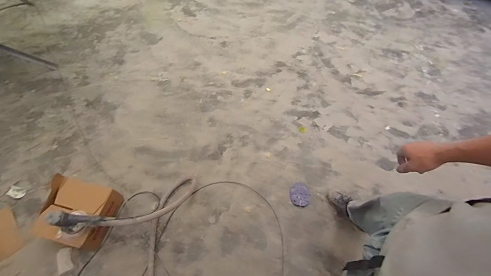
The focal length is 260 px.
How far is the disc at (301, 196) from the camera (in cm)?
155.4
